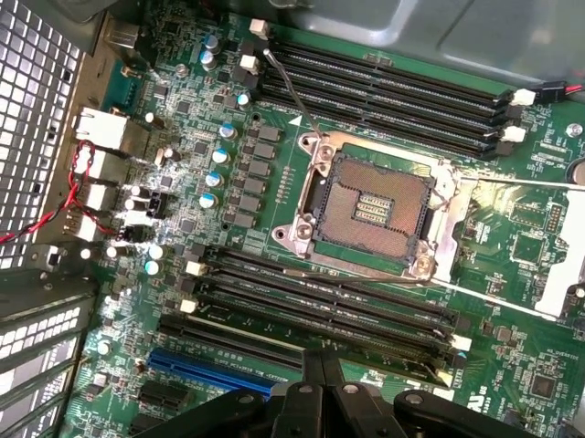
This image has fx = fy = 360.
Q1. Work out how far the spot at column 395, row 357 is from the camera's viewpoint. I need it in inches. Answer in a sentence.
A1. Its depth is about 7.9 inches.

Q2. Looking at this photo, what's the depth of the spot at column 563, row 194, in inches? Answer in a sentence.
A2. It's about 8.1 inches away.

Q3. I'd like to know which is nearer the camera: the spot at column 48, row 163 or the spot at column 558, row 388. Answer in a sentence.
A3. The nearer one is the spot at column 48, row 163.

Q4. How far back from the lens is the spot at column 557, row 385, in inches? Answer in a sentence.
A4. Its depth is about 8.0 inches.

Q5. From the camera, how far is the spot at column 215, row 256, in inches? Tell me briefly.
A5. Looks like 7.7 inches.

